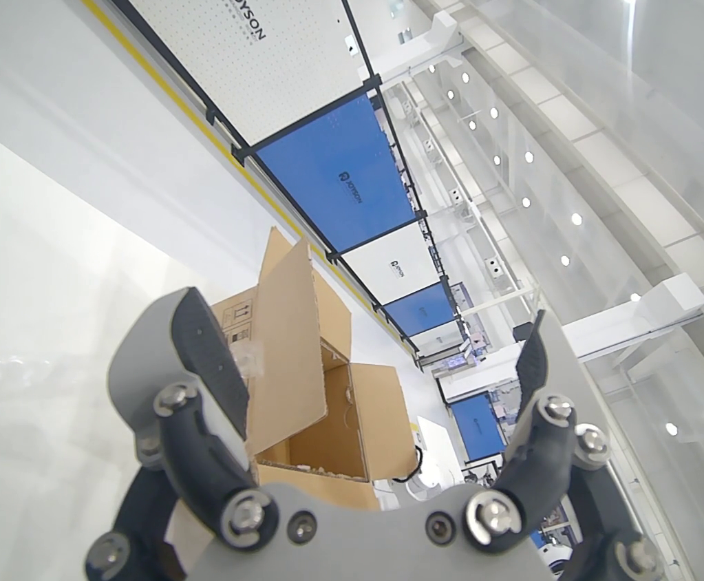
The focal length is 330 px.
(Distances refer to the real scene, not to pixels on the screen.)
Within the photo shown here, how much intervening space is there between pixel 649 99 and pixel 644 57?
554mm

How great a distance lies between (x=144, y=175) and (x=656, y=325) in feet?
20.634

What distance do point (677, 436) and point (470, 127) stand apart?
24.364 feet

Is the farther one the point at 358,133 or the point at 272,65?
the point at 358,133

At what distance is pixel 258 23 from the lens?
1843 mm

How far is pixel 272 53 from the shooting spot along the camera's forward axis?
1.986m

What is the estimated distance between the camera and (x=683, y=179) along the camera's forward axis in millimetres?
4078

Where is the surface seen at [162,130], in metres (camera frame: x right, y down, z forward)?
(-1.024, -0.865, 1.800)

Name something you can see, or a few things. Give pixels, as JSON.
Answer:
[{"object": "box", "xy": [310, 378]}]

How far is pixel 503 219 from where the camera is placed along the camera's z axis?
707.4 centimetres

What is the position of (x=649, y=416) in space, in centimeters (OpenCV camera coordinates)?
(537.7, 229.9, 536.4)

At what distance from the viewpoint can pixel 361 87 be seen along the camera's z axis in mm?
2234

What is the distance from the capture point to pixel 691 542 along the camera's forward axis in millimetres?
4563

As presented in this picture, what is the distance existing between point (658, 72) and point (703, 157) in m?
1.251

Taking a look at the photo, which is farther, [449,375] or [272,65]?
[449,375]

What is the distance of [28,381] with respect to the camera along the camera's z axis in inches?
12.61

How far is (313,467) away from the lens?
23.86 inches
